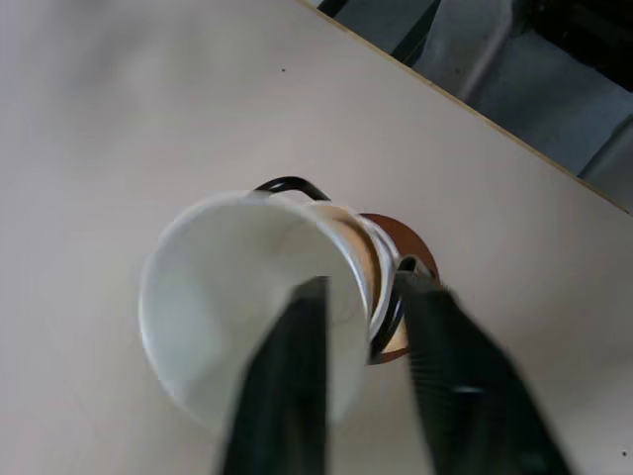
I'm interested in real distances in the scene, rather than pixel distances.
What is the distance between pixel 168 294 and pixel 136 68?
284mm

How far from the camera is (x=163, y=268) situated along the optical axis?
0.449 feet

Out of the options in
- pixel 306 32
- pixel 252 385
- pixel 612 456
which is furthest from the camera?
pixel 306 32

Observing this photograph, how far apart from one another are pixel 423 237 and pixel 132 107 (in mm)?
270

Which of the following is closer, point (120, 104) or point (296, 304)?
point (296, 304)

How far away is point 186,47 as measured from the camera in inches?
12.90

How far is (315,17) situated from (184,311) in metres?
0.259

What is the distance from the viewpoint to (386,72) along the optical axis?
0.279 metres

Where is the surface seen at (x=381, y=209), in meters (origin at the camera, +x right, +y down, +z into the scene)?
(0.044, -0.020, 0.266)

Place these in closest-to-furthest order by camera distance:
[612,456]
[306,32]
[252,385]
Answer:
1. [252,385]
2. [612,456]
3. [306,32]

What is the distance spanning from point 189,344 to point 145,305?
0.021 m

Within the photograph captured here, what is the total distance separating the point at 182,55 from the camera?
0.328m

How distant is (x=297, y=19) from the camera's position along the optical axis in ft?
0.997

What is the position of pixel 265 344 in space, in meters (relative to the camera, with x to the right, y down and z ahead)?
(-0.010, 0.020, 0.074)

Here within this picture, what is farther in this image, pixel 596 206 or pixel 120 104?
pixel 120 104

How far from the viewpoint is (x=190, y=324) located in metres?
0.142

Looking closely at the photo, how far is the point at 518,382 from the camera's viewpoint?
6.6cm

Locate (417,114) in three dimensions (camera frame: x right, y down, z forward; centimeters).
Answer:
(7.0, -8.7, 27.0)

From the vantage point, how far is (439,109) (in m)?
0.266

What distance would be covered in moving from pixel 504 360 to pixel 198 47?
341mm

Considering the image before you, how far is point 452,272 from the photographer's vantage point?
0.247m

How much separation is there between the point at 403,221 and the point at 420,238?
1.7 centimetres
